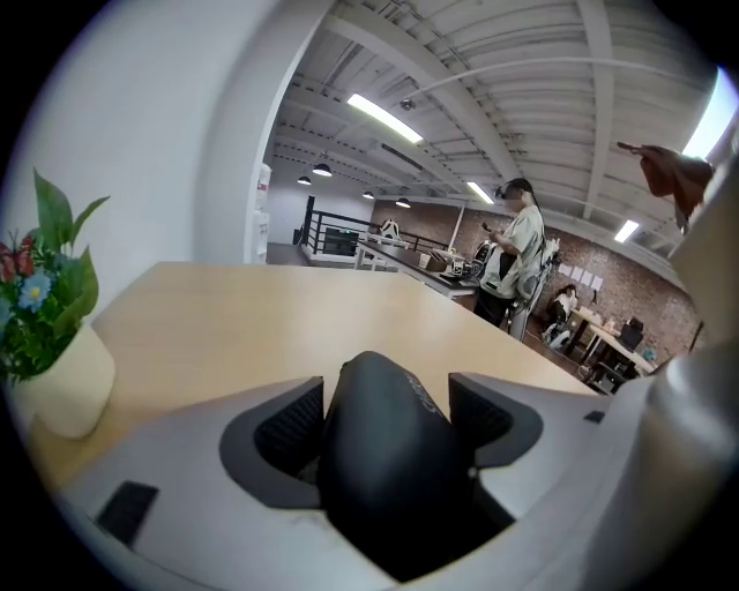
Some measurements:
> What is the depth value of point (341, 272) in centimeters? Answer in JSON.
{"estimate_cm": 66}
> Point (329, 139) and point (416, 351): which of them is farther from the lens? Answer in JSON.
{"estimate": "point (329, 139)"}
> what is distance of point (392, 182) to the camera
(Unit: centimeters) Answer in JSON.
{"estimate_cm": 533}
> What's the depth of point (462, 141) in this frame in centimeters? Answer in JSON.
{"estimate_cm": 234}
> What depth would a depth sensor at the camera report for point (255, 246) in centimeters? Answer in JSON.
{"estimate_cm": 144}
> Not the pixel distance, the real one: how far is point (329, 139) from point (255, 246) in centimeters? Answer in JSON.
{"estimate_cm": 380}
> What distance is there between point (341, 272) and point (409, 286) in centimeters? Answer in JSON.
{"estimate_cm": 28}
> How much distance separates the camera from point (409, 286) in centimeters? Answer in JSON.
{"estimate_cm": 69}
